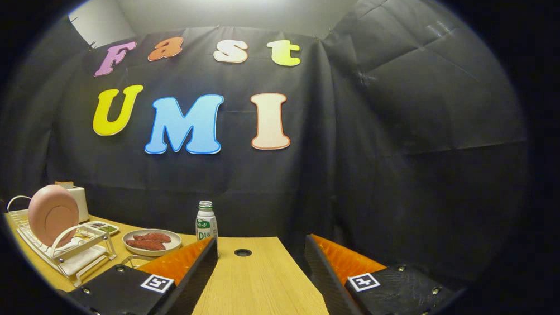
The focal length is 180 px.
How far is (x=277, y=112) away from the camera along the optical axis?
30.97 inches

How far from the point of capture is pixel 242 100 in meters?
0.77

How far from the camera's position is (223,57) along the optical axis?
2.603 feet

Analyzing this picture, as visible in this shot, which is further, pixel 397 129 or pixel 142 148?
pixel 142 148

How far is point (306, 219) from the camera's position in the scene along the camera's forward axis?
73.2 centimetres

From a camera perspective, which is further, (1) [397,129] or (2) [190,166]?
(2) [190,166]

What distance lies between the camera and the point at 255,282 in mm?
303

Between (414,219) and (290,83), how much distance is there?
835 mm

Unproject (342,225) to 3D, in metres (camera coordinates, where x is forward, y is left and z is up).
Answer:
(0.699, -0.273, -0.326)

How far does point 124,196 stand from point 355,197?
0.99 m

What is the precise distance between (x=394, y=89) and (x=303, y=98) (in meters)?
0.42

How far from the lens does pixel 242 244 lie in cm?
54.5

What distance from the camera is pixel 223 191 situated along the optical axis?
2.261 feet

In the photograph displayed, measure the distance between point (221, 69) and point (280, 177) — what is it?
665mm

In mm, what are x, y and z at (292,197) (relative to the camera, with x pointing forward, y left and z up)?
(733, -52, -187)

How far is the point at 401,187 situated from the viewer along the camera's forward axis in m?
0.50

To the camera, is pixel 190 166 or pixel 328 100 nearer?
pixel 190 166
